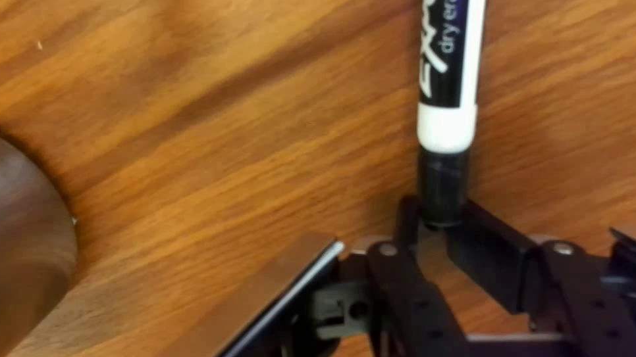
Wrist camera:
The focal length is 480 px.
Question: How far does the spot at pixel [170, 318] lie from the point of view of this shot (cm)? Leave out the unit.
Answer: 21.3

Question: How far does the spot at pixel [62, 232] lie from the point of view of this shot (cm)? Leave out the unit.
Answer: 19.1

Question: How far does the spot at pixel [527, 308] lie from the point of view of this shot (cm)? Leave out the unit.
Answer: 11.0

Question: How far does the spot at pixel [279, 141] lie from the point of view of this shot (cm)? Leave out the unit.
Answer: 17.3

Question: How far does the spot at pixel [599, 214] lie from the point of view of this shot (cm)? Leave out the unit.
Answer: 16.4

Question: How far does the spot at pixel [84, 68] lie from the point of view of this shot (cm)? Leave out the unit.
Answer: 17.4

